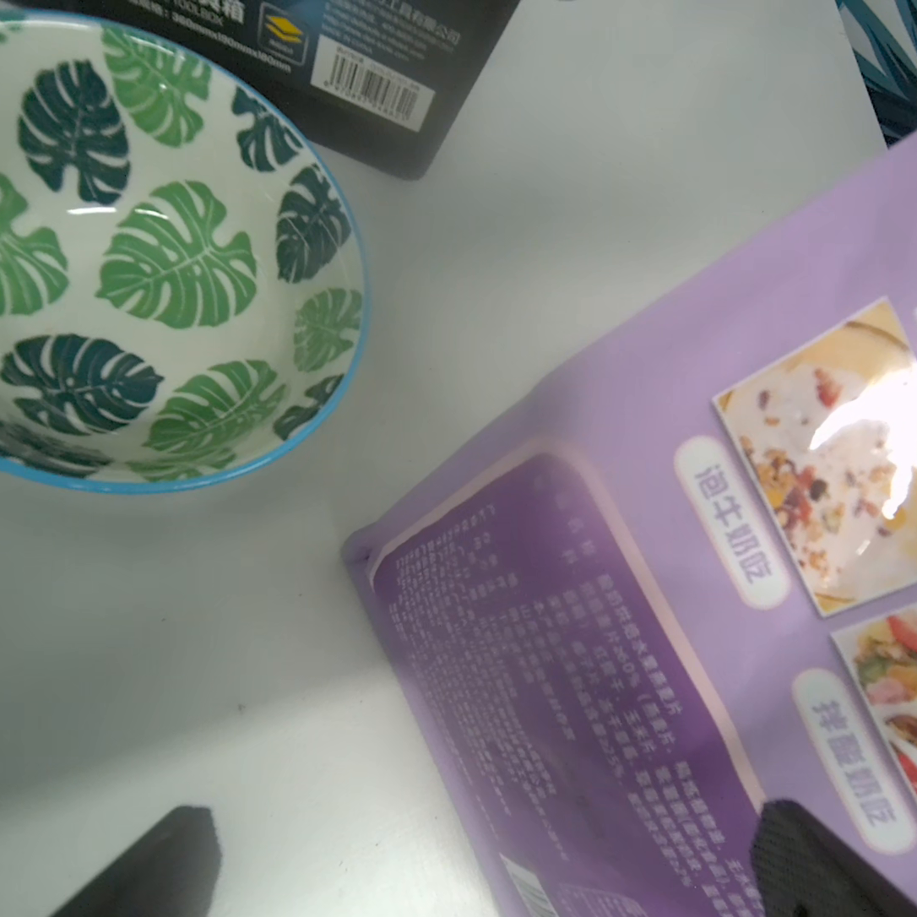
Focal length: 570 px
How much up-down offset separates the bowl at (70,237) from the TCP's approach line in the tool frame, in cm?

Up by 7.8 cm

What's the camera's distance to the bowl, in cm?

17.6 cm

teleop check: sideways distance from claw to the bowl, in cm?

Left by 12.8 cm

